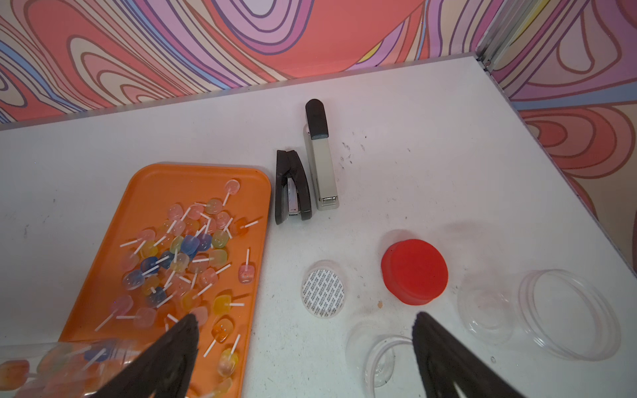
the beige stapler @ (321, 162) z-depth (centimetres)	30.8
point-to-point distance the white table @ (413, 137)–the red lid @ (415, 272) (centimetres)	21.8
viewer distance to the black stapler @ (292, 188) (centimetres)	31.6
